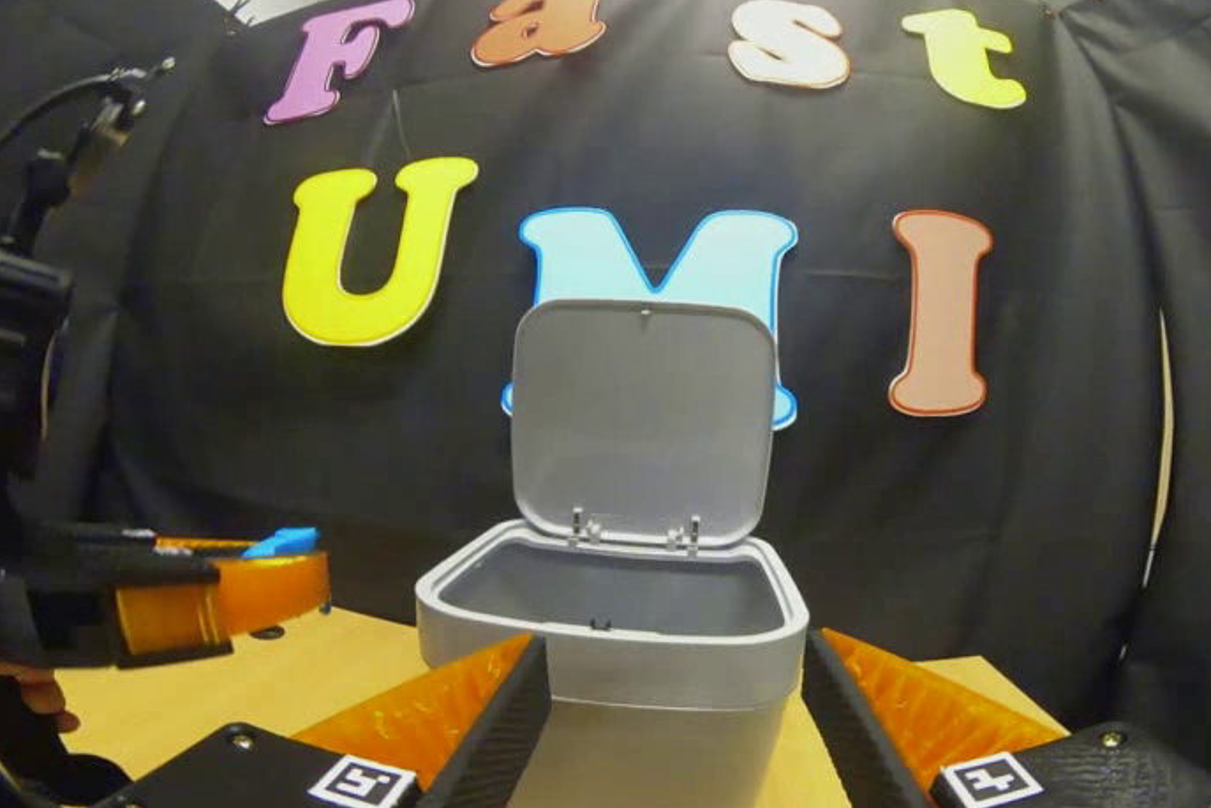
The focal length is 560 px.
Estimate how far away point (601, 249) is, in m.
0.64
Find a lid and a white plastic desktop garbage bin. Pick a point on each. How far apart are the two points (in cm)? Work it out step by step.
Lid: pixel (642, 374), depth ≈ 39.6 cm
White plastic desktop garbage bin: pixel (626, 568), depth ≈ 41.9 cm
Gap in the image plane ≈ 17.0 cm
Depth gap = 41.9 - 39.6 = 2.3 cm
Total distance = √(gap in the image plane² + depth gap²) = √(17.0² + 2.3²) = 17.2 cm
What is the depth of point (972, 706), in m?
0.09
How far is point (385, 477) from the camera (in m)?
0.66
